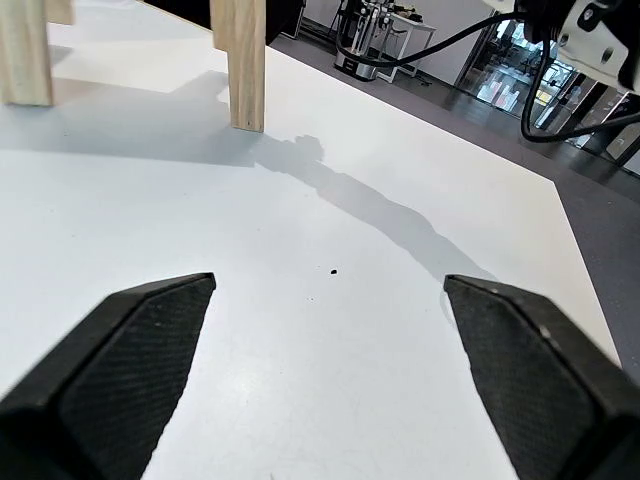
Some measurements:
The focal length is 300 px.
The camera sees pixel <31, 25> at a depth of 248 mm.
Checking pixel <376, 269> against pixel <150, 313>, the one with less depth is pixel <150, 313>.
For pixel <546, 206> versus pixel <299, 421>, closer to the camera is pixel <299, 421>.
Straight-line distance, pixel <546, 206> to pixel <299, 421>: 509 mm.
From the lens, pixel <392, 324> is about 228 mm away.
